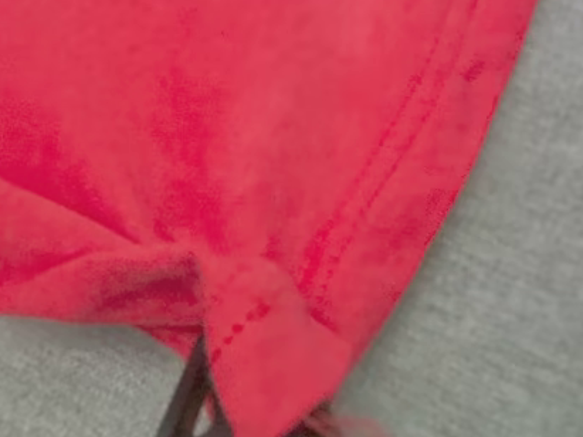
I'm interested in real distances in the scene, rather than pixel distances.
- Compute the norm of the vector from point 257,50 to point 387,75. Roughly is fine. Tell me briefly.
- About 1 inch.
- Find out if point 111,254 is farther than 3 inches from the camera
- Yes.
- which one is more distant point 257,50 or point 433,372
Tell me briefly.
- Farther: point 257,50
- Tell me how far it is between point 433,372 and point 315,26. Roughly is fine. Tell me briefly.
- 3 inches
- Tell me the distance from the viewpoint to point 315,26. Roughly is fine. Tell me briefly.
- Estimated at 6 inches.
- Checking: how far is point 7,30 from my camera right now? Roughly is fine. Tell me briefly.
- The depth is 6 inches.
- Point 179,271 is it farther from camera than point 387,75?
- No.
